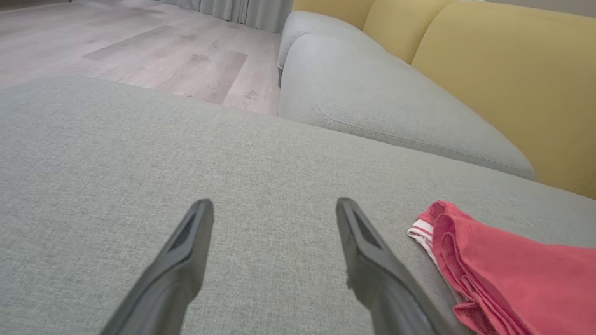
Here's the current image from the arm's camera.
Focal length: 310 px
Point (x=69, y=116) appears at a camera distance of 0.308 metres.
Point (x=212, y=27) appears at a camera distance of 2.892 metres.
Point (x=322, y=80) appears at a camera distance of 0.834 metres.
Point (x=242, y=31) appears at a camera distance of 3.055 metres.
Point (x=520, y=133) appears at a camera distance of 0.878 metres.
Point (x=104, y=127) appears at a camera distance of 0.305 metres.
